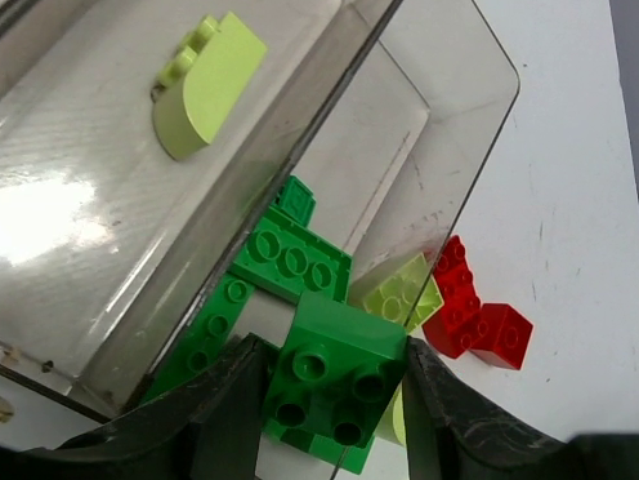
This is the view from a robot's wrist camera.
Q1. In a mirror-image copy of the picture, is the green brick located at (286,261) farther left than the red lego located at (504,346)?
A1. no

Q2. Is it wrong to say that the green brick located at (286,261) sits right of the red lego located at (504,346) from the camera's point of view?
A2. yes

